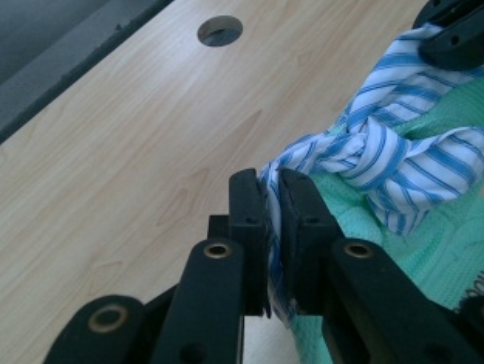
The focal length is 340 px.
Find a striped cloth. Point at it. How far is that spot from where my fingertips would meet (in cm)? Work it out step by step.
Where the fingertips would meet: pixel (260, 200), depth ≈ 11.4 cm
Striped cloth: pixel (410, 174), depth ≈ 10.4 cm
Ahead = object depth − fingertip depth = 10.4 − 11.4 = -1.0 cm
Right of the fingertips ≈ 4.6 cm
Down from the fingertips ≈ -0.9 cm
Distance = √(ahead² + right² + down²) = √((-1.0)² + 4.6² + (-0.9)²) = 4.8 cm
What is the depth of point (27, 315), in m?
0.243
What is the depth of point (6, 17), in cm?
136.6
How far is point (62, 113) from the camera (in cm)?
33.2
